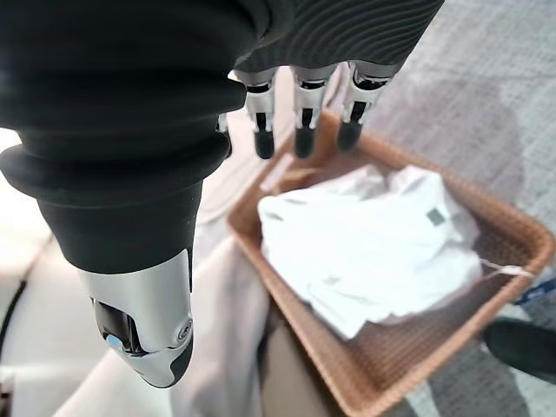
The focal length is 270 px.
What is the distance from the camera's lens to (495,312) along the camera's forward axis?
0.835ft

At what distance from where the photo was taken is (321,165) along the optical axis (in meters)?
0.514

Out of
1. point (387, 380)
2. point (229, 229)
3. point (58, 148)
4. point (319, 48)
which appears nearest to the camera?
point (58, 148)

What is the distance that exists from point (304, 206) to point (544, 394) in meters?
0.409

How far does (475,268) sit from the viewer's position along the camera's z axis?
11.73 inches

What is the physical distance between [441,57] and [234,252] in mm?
603

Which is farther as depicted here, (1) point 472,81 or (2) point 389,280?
(1) point 472,81

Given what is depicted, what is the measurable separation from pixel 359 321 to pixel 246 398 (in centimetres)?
17.1

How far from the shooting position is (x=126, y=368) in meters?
0.307

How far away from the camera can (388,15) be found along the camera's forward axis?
0.080 meters

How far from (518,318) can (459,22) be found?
1.989 ft

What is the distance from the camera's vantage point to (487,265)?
301 millimetres

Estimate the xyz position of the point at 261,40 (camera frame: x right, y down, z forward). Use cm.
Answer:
(-0.2, -4.9, 7.4)

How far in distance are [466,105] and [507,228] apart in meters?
0.335

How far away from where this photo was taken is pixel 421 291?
312 millimetres

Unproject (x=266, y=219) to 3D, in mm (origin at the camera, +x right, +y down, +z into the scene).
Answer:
(-3, -3, 401)

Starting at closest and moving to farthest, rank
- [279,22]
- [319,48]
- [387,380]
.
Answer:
[279,22] → [319,48] → [387,380]

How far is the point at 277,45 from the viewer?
8.9cm

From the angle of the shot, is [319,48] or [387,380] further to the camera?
[387,380]

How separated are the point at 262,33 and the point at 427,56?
71.5 cm

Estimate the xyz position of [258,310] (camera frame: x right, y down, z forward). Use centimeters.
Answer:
(-1.4, 12.7, 38.5)

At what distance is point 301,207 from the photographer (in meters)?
0.380

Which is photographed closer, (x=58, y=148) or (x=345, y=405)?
(x=58, y=148)
